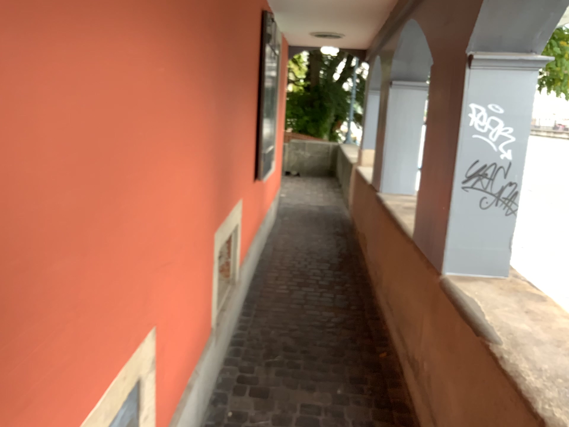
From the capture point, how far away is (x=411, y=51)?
3.80 metres

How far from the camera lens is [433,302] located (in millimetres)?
2133

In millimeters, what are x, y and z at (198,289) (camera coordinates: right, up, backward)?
(-335, -307, -1958)

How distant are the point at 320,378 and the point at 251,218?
1.49 metres

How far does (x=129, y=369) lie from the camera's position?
1209 millimetres

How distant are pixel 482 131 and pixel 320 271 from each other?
2.44 metres

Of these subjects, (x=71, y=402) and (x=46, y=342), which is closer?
(x=46, y=342)

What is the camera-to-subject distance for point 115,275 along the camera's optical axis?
42.0 inches

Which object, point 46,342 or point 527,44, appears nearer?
point 46,342

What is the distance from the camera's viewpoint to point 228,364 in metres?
2.60

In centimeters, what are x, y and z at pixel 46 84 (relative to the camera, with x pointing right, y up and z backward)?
(-36, 20, -73)

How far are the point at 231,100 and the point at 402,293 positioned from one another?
146 cm

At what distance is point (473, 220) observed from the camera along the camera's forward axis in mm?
2074

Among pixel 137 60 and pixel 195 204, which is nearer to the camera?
pixel 137 60

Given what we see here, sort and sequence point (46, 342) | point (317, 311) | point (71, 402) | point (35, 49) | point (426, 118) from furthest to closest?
point (317, 311) → point (426, 118) → point (71, 402) → point (46, 342) → point (35, 49)

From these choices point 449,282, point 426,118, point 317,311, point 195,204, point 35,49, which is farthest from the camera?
point 317,311

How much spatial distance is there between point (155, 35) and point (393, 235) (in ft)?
7.74

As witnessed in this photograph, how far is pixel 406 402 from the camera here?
2.38 metres

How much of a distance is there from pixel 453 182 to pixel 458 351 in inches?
28.1

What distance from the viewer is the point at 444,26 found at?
220 centimetres

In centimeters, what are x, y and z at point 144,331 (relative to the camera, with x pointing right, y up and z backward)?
(-37, -32, -130)

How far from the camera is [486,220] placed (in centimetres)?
207

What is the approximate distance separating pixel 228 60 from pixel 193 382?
147 centimetres
